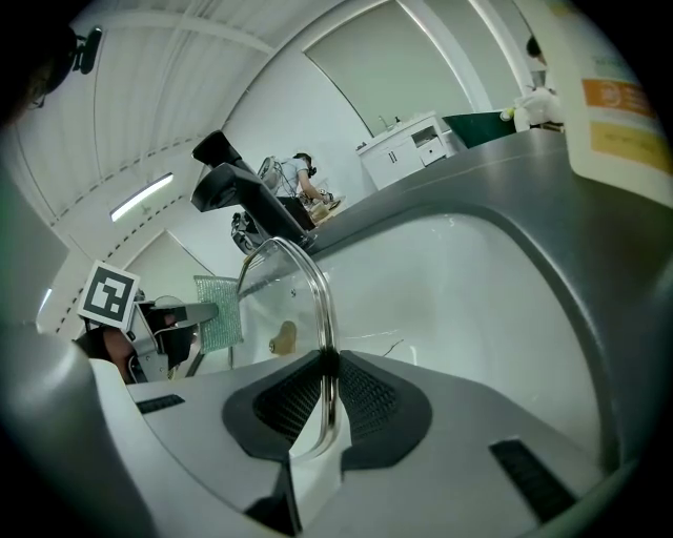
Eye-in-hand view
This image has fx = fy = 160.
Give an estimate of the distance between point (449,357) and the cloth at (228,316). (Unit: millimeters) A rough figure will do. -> 319mm
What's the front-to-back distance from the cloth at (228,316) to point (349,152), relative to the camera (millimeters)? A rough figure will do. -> 1651mm
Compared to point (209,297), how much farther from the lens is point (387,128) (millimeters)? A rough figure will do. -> 1370mm
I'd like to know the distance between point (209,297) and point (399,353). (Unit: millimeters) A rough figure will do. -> 284mm
